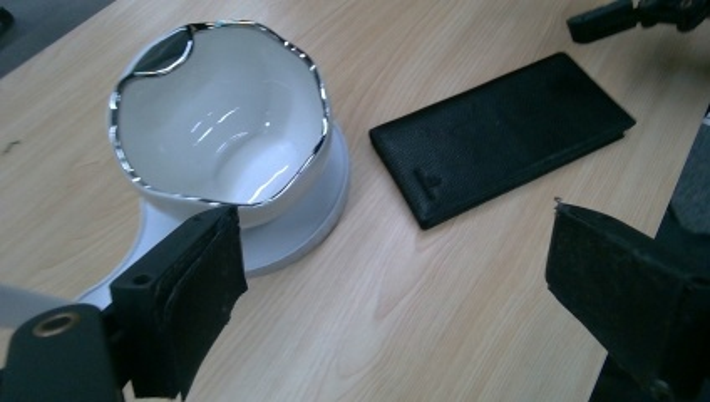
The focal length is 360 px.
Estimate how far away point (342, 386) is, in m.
0.23
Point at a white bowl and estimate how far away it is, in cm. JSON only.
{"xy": [220, 111], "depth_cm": 27.7}
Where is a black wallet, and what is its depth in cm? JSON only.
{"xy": [464, 149], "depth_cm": 27.9}
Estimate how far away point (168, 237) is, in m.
0.08
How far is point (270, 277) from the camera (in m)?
0.26
